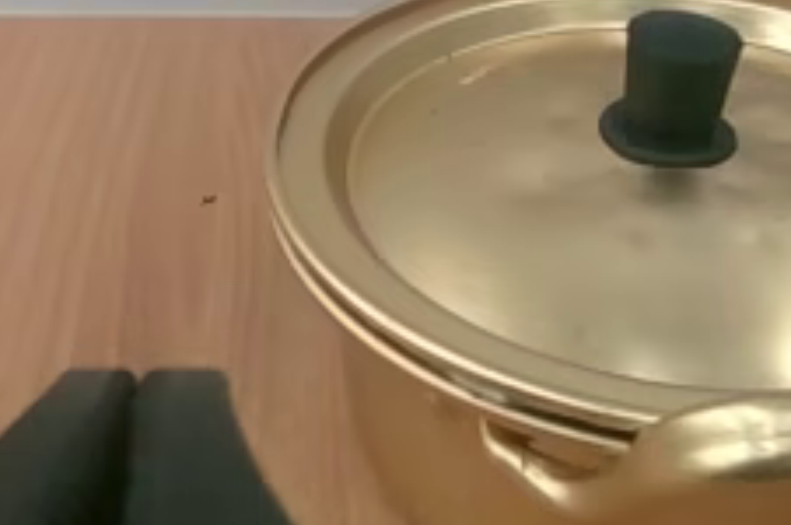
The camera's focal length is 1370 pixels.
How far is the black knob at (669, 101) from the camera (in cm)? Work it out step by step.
Physical span ≈ 3.2 cm
Opposite edges: (663, 167), (678, 10)
Apparent span = √((678 - 663)² + (167 - 10)²) = 158 px
Depth = focal length · physical span / apparent span = 1370 · 3.2 / 158 = 27.7 cm
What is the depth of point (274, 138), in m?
0.291
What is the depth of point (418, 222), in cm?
27.0
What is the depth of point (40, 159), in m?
0.419
